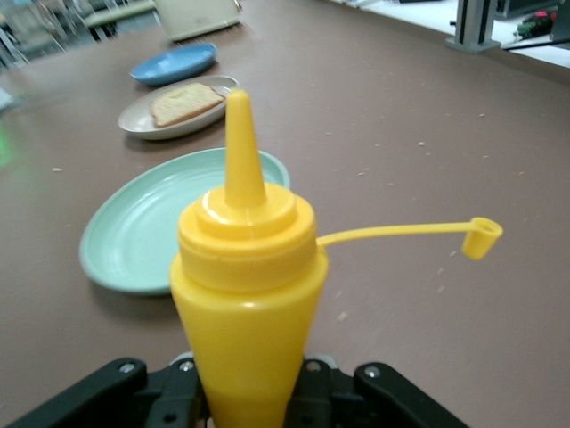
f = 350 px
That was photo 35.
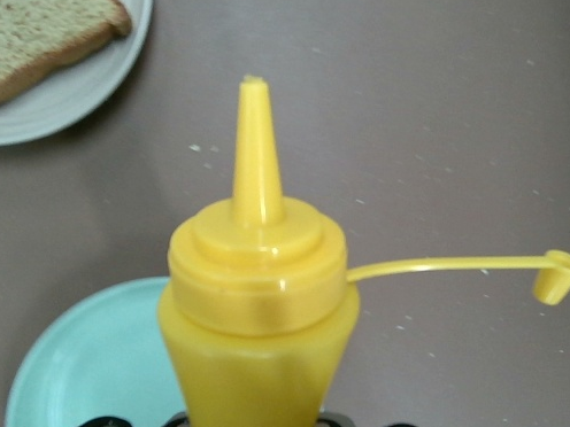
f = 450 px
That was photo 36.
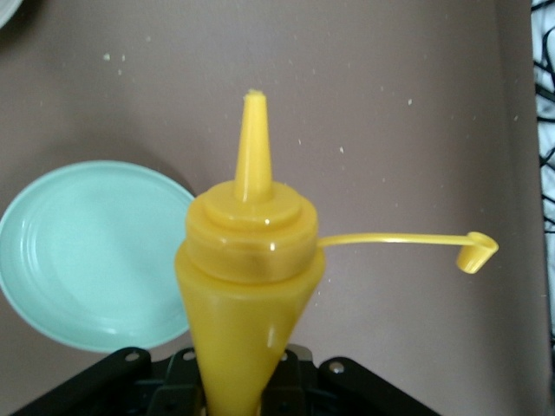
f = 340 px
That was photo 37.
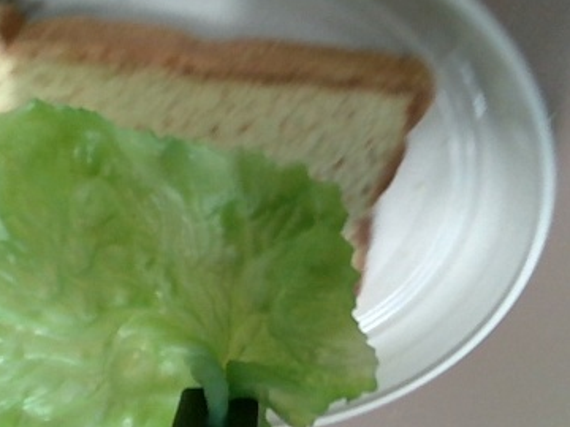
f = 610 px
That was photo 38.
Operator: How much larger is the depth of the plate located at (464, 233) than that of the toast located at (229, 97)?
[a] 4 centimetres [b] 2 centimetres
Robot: [a]
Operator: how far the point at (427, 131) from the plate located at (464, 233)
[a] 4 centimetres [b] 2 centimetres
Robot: [a]
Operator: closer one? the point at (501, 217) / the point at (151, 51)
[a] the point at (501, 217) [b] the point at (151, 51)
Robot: [b]
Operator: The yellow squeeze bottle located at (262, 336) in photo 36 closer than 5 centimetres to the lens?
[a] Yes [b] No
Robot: [b]
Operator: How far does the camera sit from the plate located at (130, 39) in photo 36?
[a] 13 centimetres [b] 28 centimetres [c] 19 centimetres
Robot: [b]
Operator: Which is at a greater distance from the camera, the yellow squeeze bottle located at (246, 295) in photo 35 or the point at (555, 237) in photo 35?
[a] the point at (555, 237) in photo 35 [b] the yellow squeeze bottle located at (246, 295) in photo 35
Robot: [a]
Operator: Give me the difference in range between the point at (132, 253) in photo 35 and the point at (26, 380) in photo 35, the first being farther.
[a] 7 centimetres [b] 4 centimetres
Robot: [a]
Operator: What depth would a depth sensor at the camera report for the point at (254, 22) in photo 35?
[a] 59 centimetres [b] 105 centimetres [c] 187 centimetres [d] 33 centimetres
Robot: [b]
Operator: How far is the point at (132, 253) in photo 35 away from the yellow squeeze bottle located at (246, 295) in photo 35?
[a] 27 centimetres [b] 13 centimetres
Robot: [a]
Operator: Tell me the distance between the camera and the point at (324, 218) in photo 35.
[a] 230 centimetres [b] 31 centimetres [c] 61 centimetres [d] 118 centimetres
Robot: [b]
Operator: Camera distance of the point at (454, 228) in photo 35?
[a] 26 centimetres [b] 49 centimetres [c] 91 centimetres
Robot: [a]
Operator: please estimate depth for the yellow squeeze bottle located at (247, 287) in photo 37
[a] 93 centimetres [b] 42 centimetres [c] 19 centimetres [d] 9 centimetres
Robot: [d]
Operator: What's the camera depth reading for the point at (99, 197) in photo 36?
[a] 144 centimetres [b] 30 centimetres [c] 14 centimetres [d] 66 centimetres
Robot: [b]
